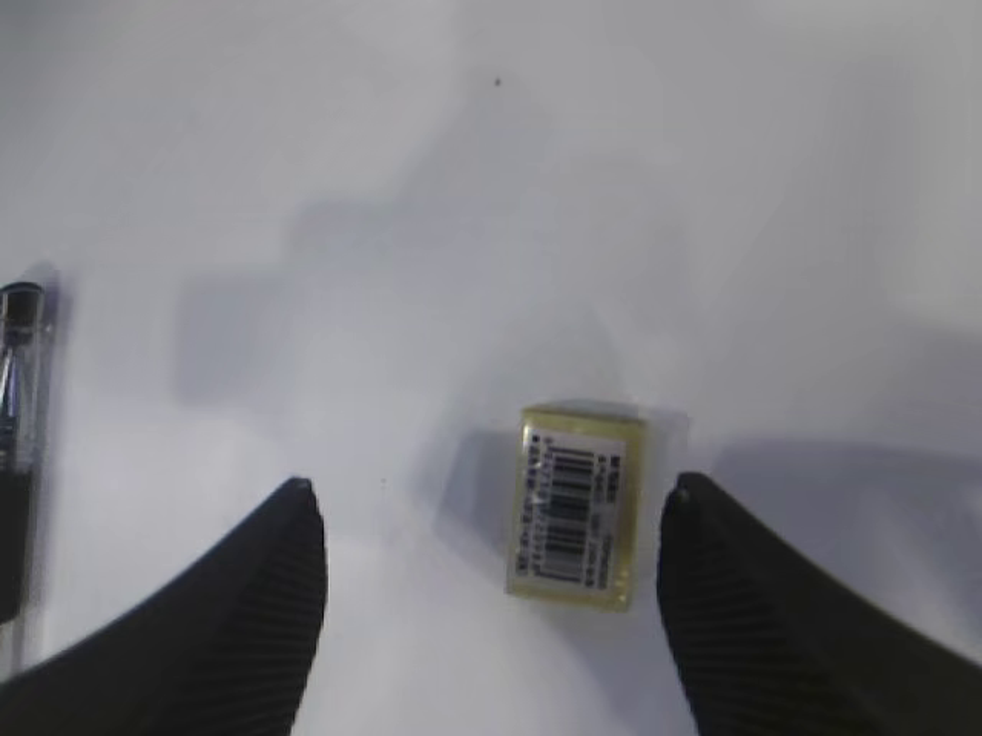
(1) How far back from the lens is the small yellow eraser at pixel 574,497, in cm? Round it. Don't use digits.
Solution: Twelve centimetres
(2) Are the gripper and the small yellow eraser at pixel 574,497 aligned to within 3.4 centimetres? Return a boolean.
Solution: True
